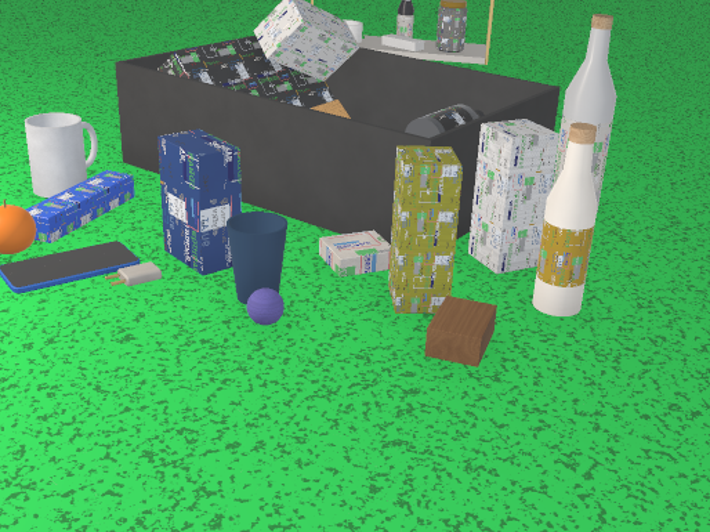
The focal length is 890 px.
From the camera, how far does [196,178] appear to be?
109.0cm

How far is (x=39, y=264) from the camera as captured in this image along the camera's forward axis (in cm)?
113.6

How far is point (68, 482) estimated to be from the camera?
772 millimetres

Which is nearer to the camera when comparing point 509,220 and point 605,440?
point 605,440

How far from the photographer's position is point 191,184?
1104mm

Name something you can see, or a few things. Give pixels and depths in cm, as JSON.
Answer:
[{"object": "block", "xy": [460, 330], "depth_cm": 96.4}, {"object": "box", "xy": [80, 205], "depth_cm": 125.8}, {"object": "bottle", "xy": [568, 230], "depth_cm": 103.1}, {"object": "cup", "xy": [256, 250], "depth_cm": 103.4}]

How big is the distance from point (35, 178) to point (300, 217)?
1.338ft

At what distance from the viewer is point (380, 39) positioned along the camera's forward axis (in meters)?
2.50

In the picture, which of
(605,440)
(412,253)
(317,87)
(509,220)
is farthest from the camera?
(317,87)

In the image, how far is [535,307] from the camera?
3.601 feet

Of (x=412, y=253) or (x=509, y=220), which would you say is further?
(x=509, y=220)

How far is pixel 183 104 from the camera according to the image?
138.8 cm

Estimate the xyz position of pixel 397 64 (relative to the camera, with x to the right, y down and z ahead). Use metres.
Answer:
(0.076, -0.362, 1.597)

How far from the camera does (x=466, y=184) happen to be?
1255 mm

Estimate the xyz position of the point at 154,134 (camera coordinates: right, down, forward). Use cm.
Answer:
(-32.5, -21.2, 145.2)

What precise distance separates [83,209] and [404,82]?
629mm

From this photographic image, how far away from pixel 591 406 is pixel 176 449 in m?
0.42

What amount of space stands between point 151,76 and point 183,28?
125.8 centimetres
